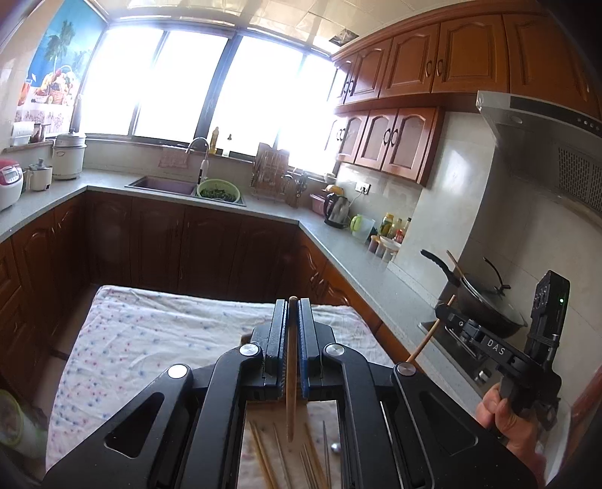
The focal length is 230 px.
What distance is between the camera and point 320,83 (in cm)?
180.4

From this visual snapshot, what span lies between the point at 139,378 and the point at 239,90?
2.106 m

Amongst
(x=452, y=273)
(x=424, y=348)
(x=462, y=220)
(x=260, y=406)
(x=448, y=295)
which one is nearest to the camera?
(x=260, y=406)

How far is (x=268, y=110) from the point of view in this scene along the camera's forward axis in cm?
180.9

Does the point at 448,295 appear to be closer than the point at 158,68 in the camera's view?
Yes

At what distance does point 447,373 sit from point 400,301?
0.374 meters

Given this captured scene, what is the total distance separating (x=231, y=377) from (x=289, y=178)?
1.762 m

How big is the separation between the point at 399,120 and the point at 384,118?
16.0 cm

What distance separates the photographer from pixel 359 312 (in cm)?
84.6

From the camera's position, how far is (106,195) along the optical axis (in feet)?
3.449

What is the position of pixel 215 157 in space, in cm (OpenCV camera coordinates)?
(-57.8, -70.4, 166.1)

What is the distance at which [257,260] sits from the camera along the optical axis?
5.035ft

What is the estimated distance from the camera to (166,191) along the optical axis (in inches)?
53.13

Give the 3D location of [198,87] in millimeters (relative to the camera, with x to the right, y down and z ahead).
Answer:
(-789, -1375, 1543)

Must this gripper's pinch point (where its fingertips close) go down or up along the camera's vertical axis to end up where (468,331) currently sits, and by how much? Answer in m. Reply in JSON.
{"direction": "down", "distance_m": 0.048}

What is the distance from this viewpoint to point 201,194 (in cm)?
147.2

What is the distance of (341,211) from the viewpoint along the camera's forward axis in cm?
160.6

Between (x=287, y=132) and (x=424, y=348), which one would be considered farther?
(x=287, y=132)

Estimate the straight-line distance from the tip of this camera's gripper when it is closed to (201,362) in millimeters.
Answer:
384

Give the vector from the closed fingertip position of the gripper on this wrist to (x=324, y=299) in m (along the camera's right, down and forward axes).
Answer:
(0.167, 0.215, 0.956)

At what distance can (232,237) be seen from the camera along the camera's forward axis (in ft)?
4.654

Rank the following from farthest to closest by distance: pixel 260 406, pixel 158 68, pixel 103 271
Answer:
pixel 158 68, pixel 103 271, pixel 260 406

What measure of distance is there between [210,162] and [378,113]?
4.186 ft

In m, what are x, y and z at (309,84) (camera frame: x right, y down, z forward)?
(0.186, -1.531, 1.791)

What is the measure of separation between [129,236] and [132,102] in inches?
49.90

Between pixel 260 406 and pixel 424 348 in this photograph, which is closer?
pixel 260 406

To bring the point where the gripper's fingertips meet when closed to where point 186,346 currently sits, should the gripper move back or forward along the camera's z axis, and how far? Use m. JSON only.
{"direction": "forward", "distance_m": 0.300}
